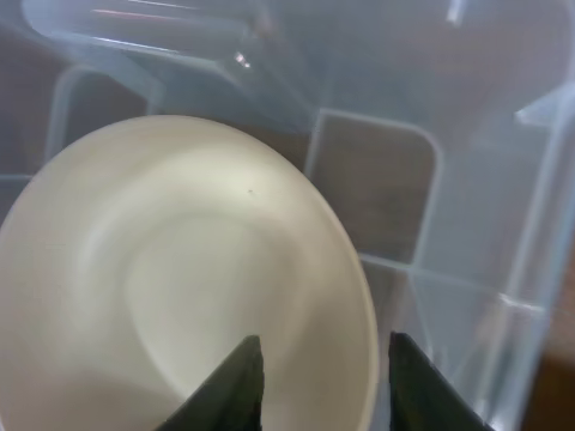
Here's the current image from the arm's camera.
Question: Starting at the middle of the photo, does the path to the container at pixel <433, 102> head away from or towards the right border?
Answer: towards

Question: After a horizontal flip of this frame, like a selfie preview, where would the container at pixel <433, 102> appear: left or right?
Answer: left

